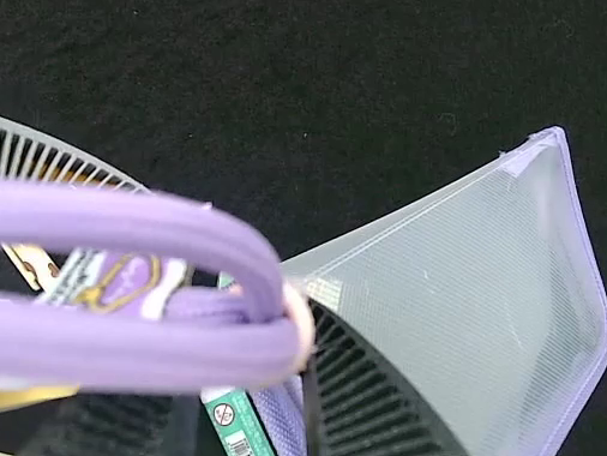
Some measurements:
**What depth does the camera see the strap located at (x=85, y=227) at? No need to be exact.**
7 cm.

**I'd like to know which is nearer the camera: the surface at (x=296, y=159) or the surface at (x=104, y=235).**
The surface at (x=104, y=235).

**what depth is the surface at (x=242, y=319) at
No need to be exact.**
9 cm.

**Let me know the depth of the surface at (x=88, y=95). No need to be exact.**
28 cm.

**Where along the depth axis is the surface at (x=329, y=177), counting from the camera? No need to be exact.**
29 cm.

**How far off is the surface at (x=460, y=5) from whoever took this picture? No need to be exact.**
33 cm.

**The surface at (x=175, y=27) is how far from the camera? No need to be exact.**
29 cm.

